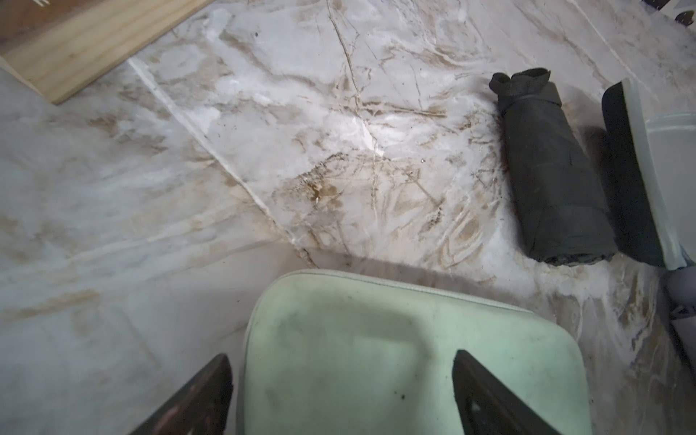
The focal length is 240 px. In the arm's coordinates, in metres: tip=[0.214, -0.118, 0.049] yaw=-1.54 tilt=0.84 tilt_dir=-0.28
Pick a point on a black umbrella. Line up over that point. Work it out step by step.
Black umbrella: at (546, 176)
Spot straight below the gripper: (343, 364)
Offset right in the picture: about 0.159 m
Offset up in the picture: about 0.106 m
Picture right, in the arm's axes = (cos(yaw), sin(yaw)) = (cos(-1.54), sin(-1.54)) = (0.031, -1.000)
Picture up, in the arm's axes = (-sin(yaw), cos(yaw)) = (1.000, 0.031)
Move = offset right * picture right + offset up * picture up = 0.159 * (0.031, -1.000) + 0.106 * (1.000, 0.031) = (0.111, -0.156) m
New position = tip + move = (0.214, -0.118) + (0.111, -0.156) = (0.325, -0.274) m
Distance to move = sqrt(0.111^2 + (-0.156)^2) = 0.191 m
Lined up already (within 0.02 m)? 0.191 >= 0.02, so no
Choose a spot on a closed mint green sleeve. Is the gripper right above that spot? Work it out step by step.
Closed mint green sleeve: at (396, 357)
Spot straight below the gripper: (343, 364)
Offset right in the picture: about 0.020 m
Offset up in the picture: about 0.001 m
Picture right, in the arm's axes = (cos(yaw), sin(yaw)) = (cos(-1.54), sin(-1.54)) = (0.031, -1.000)
Picture up, in the arm's axes = (-sin(yaw), cos(yaw)) = (1.000, 0.031)
Move = offset right * picture right + offset up * picture up = 0.020 * (0.031, -1.000) + 0.001 * (1.000, 0.031) = (0.002, -0.020) m
New position = tip + move = (0.214, -0.118) + (0.002, -0.020) = (0.216, -0.138) m
Distance to move = sqrt(0.002^2 + (-0.020)^2) = 0.02010 m
Lined up (within 0.02 m)? 0.02010 >= 0.02, so no
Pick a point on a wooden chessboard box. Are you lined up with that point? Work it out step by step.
Wooden chessboard box: at (75, 45)
Spot straight below the gripper: (343, 364)
Offset right in the picture: about -0.130 m
Offset up in the picture: about 0.135 m
Picture right, in the arm's axes = (cos(yaw), sin(yaw)) = (cos(-1.54), sin(-1.54)) = (0.031, -1.000)
Picture up, in the arm's axes = (-sin(yaw), cos(yaw)) = (1.000, 0.031)
Move = offset right * picture right + offset up * picture up = -0.130 * (0.031, -1.000) + 0.135 * (1.000, 0.031) = (0.131, 0.134) m
New position = tip + move = (0.214, -0.118) + (0.131, 0.134) = (0.345, 0.016) m
Distance to move = sqrt(0.131^2 + 0.134^2) = 0.187 m
Lined up (within 0.02 m)? 0.187 >= 0.02, so no
